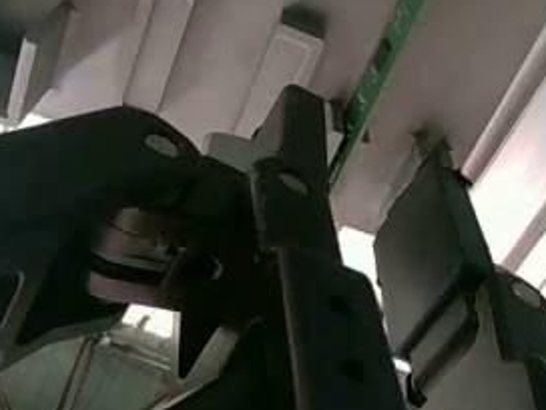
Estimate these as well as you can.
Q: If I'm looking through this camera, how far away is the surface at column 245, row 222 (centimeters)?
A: Depth: 11.7 centimetres.
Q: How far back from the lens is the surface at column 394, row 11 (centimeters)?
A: Roughly 28.1 centimetres from the viewpoint.
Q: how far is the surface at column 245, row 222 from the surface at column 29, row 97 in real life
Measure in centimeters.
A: Around 18.1 centimetres, point to point.
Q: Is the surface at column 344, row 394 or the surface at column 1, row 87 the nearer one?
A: Looks like the surface at column 344, row 394.
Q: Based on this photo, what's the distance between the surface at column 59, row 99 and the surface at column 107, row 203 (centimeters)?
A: About 21.7 centimetres.
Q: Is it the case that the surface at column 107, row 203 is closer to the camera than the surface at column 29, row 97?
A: yep
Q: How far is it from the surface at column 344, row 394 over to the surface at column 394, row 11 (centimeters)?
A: Straight line: 22.2 centimetres.
